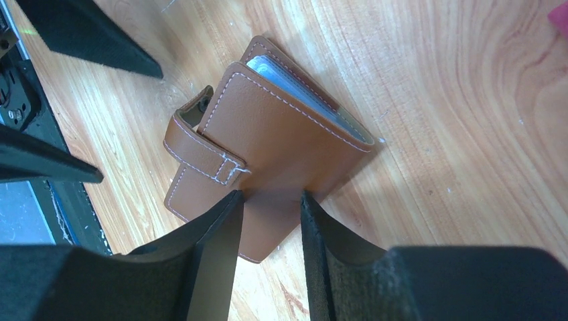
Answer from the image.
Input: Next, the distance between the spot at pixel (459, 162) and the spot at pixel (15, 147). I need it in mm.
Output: approximately 189 mm
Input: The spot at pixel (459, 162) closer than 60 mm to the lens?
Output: nope
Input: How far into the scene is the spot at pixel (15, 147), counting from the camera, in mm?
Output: approximately 123 mm
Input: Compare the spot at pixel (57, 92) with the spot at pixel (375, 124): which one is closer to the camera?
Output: the spot at pixel (375, 124)
